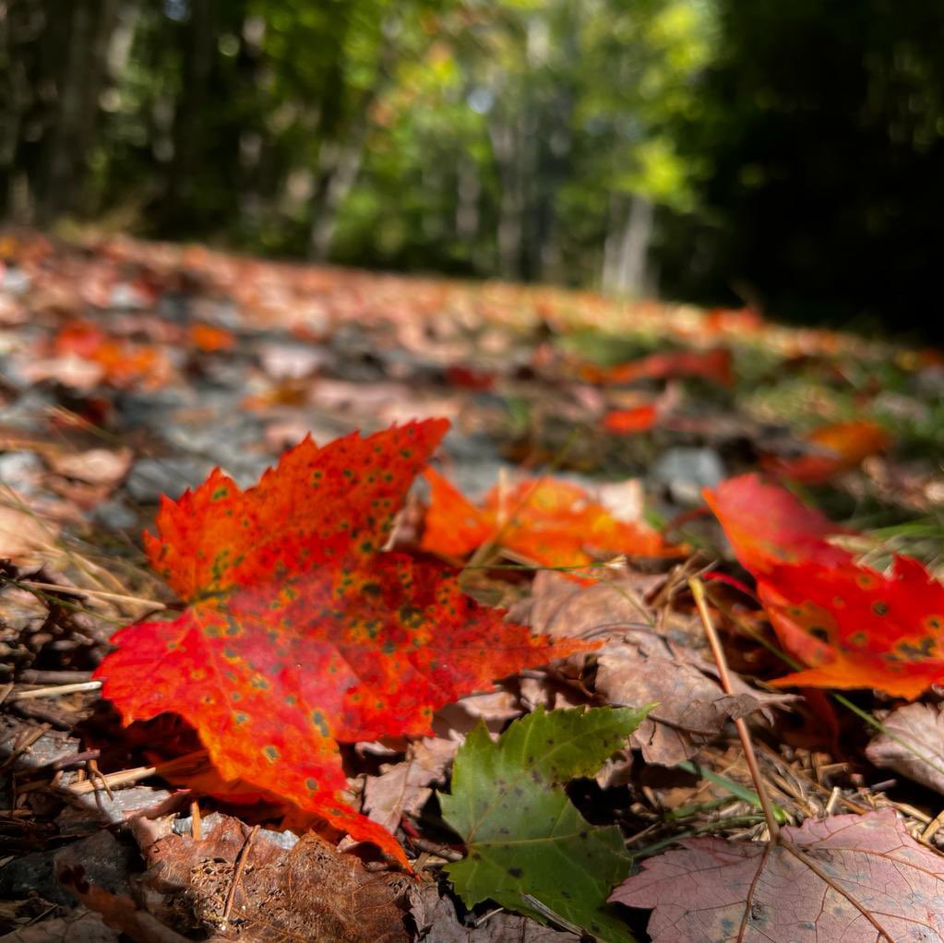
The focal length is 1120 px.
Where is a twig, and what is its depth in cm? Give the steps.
Location: (739, 721)
Edges: (694, 578), (777, 839)
Apparent size = √((777 - 694)² + (839 - 578)²) = 274 px
Real size ≈ 4.8 cm
Distance from the camera = focal length × real size / apparent size = 1120 × 4.8 / 274 = 19.6 cm
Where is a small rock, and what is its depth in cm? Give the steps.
Location: (688, 473)
Edges: (653, 478), (723, 467)
Apparent size = √((723 - 653)² + (478 - 467)²) = 71 px
Real size ≈ 2.4 cm
Distance from the camera = focal length × real size / apparent size = 1120 × 2.4 / 71 = 37.9 cm
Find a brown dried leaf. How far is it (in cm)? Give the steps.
Location: (645, 665)
Edges: (537, 575), (722, 728)
Apparent size = √((722 - 537)² + (728 - 575)²) = 240 px
Real size ≈ 4.4 cm
Distance from the camera = focal length × real size / apparent size = 1120 × 4.4 / 240 = 20.5 cm
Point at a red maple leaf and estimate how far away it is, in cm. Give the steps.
Location: (312, 623)
Edges: (123, 710), (444, 566)
Apparent size = √((444 - 123)² + (710 - 566)²) = 352 px
Real size ≈ 6.1 cm
Distance from the camera = focal length × real size / apparent size = 1120 × 6.1 / 352 = 19.4 cm
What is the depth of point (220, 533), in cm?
19.5
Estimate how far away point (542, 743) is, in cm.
18.7
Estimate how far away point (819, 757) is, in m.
0.210
